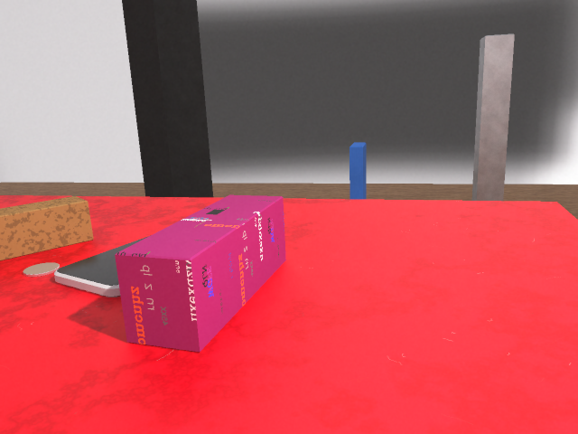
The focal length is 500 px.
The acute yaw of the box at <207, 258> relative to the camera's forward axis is 19°.
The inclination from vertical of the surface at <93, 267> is 90°.
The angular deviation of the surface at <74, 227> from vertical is 0°.
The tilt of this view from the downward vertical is 75°.
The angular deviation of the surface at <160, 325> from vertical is 0°.
